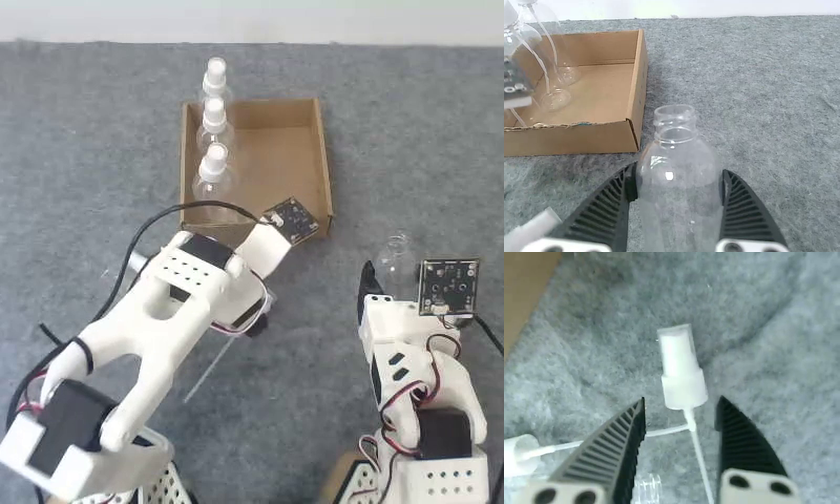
The open bottle @ column 677, row 190 appears at a camera distance of twelve centimetres.
From the surface at column 565, row 99 to the surface at column 761, row 190 it is twenty-six centimetres.
distance from the open bottle @ column 677, row 190 to the surface at column 716, row 186 is roughly two centimetres
In camera coordinates, the surface at column 631, row 45 has a depth of thirty-four centimetres.
Taking the surface at column 716, row 186 as the reference, the surface at column 761, row 190 is farther away by nine centimetres.
Measured from the camera, the surface at column 615, row 184 is eleven centimetres away.
The estimated depth of the surface at column 827, row 243 from the camera is eighteen centimetres.
